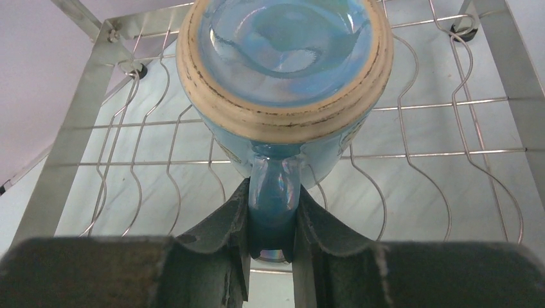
Can you tell if the spot at pixel (183, 165) is more than 71 cm away from the camera?
Answer: No.
Please tell me the depth of the spot at pixel (388, 134) as seen from the camera.
Answer: ~25.3 cm.
Identify the one closer to the camera: the spot at pixel (180, 248) or the spot at pixel (229, 240).
Answer: The spot at pixel (180, 248).
The spot at pixel (97, 88) is how far from the spot at pixel (180, 248)?
Answer: ~32.0 cm.
Which object, the spot at pixel (496, 130) or the spot at pixel (97, 88), has more distance to the camera?
Answer: The spot at pixel (97, 88).
Is the camera more than 9.5 cm away from the spot at pixel (479, 239)?
Answer: Yes.
What's the distance between the spot at pixel (183, 165) and the spot at pixel (479, 239)?
Answer: ~26.8 cm.
How far is the spot at pixel (496, 130) away from the spot at pixel (388, 134)?
Answer: ~8.7 cm.
